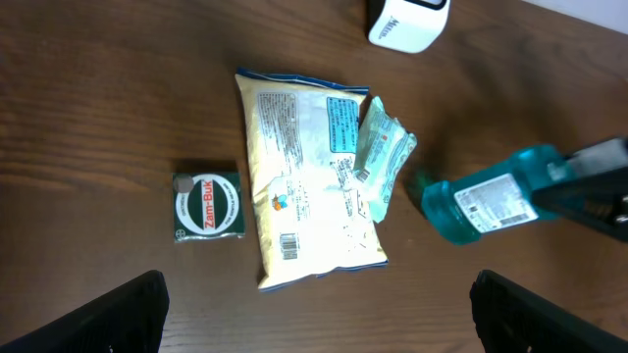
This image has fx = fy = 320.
Prompt: In this image, how far are the gripper's fingertips from the small green square Zam-Buk tin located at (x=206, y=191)? (in cm) Answer in a sentence.
Response: Measured at the fingertips, my distance to the small green square Zam-Buk tin is 22.3 cm.

